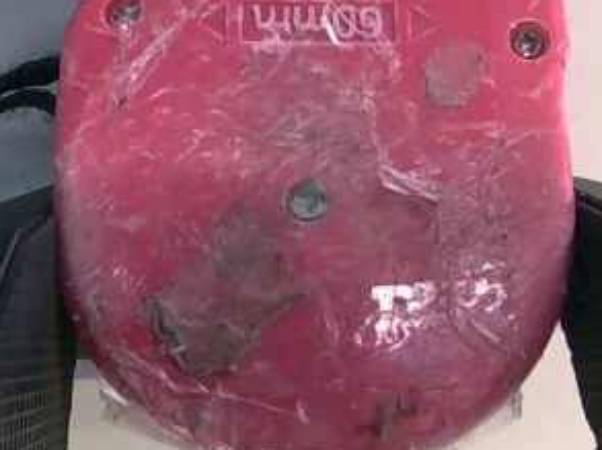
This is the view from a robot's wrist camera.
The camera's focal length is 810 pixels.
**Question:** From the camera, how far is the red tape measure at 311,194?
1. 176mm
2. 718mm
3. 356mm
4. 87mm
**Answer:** 4.

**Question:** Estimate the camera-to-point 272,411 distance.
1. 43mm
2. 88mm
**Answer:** 2.

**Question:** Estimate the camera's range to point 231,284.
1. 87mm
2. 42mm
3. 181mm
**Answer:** 1.

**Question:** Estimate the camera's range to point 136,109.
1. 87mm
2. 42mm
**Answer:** 1.

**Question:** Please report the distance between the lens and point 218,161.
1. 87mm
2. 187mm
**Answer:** 1.

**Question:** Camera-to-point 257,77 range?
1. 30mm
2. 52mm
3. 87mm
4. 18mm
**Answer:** 3.

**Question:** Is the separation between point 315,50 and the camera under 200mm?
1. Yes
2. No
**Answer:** 1.

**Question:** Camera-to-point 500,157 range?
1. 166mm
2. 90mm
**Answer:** 2.

